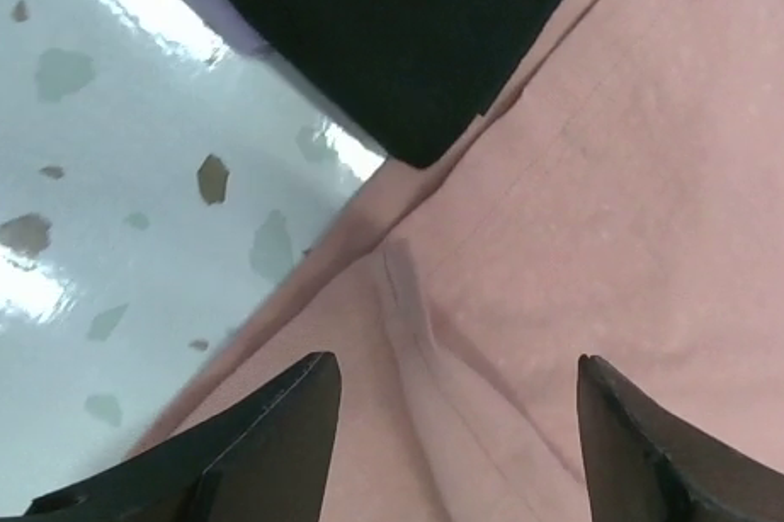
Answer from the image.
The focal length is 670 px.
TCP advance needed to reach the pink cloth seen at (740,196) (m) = 0.105
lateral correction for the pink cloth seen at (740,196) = right
